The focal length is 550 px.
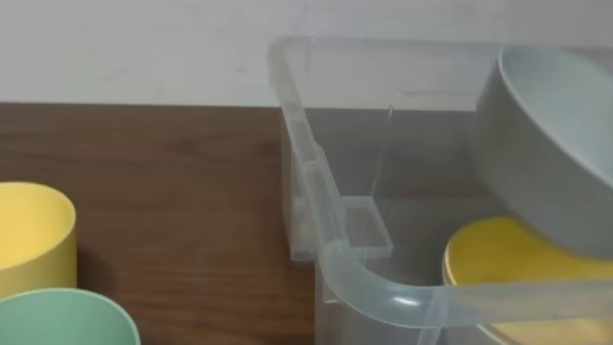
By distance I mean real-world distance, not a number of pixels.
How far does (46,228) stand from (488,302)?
0.23 metres

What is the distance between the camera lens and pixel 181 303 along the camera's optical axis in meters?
0.34

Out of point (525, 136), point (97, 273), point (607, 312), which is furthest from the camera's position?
point (97, 273)

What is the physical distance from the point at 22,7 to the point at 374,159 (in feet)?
1.27

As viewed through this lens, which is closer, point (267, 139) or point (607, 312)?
point (607, 312)

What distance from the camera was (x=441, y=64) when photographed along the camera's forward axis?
0.40m

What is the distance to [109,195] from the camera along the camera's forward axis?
0.44 meters

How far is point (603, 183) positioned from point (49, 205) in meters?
0.27

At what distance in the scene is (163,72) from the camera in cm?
58.2

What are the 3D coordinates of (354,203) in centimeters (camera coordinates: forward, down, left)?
(44.9, 2.6, -3.9)

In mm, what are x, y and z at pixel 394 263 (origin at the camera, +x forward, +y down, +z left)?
(389, 65, -62)

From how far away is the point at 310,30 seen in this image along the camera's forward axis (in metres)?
0.57

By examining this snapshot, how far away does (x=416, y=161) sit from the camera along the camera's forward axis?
1.436ft

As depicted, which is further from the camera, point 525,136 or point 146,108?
point 146,108

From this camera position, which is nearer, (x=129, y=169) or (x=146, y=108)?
(x=129, y=169)

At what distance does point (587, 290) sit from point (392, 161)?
0.865 feet

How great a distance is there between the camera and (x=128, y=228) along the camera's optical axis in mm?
400

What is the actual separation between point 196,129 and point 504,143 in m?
0.37

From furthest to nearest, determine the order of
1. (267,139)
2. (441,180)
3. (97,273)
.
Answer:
(267,139) > (441,180) > (97,273)

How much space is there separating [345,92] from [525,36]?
0.984 ft

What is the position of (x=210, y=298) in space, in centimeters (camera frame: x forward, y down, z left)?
(34.4, 8.1, 6.2)

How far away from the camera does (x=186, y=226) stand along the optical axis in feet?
1.34

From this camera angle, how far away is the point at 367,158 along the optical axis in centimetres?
43.0
